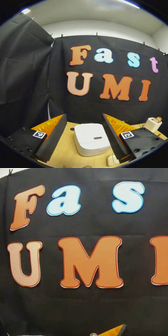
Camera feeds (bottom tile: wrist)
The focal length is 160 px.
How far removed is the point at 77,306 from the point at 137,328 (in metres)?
0.371

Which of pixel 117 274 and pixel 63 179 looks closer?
pixel 117 274

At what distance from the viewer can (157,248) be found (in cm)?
77.0

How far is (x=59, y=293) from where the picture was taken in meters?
0.894

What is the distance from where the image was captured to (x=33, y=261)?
0.948 metres

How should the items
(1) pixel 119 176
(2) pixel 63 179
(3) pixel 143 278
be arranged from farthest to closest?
1. (2) pixel 63 179
2. (1) pixel 119 176
3. (3) pixel 143 278

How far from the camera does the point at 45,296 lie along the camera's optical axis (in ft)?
3.012

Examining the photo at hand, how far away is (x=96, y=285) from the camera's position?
0.840 meters

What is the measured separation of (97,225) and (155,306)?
0.608 metres

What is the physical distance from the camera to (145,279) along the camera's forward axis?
77.7 cm

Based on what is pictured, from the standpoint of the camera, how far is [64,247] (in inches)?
35.17

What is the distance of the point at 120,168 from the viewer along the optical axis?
88.2cm

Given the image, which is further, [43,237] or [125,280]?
[43,237]

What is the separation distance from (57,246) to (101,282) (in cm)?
34.2

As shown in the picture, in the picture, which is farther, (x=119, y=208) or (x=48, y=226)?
(x=48, y=226)

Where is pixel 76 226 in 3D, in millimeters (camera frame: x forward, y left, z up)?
(895, 52, 163)

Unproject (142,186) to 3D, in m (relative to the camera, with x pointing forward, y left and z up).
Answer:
(0.828, -0.314, 0.454)

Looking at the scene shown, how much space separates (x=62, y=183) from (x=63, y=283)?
2.263 ft

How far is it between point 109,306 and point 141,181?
0.864 m

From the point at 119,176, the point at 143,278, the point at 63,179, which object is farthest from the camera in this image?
the point at 63,179

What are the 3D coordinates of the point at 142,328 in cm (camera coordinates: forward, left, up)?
(76.1, -29.2, -50.9)

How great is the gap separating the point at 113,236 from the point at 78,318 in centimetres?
56.4

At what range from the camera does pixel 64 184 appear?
3.138 ft
